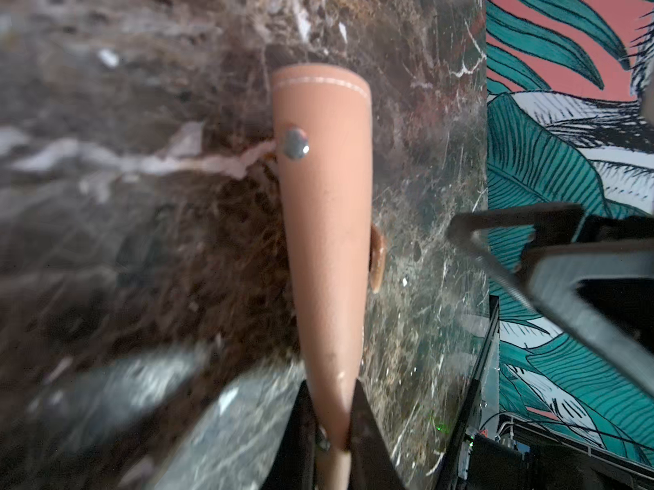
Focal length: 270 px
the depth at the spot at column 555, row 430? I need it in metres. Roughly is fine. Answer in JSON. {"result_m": 0.58}
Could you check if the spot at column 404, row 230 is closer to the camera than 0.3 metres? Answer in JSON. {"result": true}
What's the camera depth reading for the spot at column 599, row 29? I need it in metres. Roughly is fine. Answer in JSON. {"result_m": 0.36}
